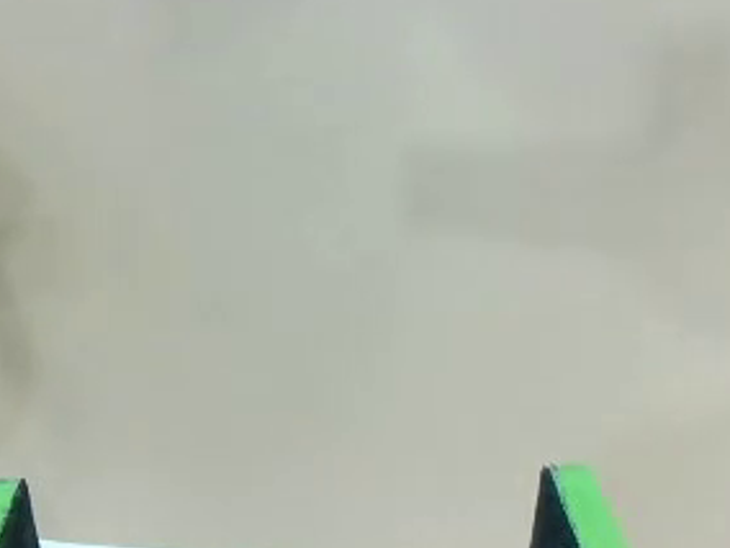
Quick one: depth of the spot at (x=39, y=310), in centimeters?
Somewhere near 37.8 cm.
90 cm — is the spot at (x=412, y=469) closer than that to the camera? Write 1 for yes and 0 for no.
1
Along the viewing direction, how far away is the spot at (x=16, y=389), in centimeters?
About 39.4 cm from the camera.
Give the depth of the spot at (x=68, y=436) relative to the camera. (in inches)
Close to 15.6 in.
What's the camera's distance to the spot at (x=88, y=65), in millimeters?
336 mm or so.
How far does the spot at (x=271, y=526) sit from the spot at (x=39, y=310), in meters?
It's about 0.135 m.
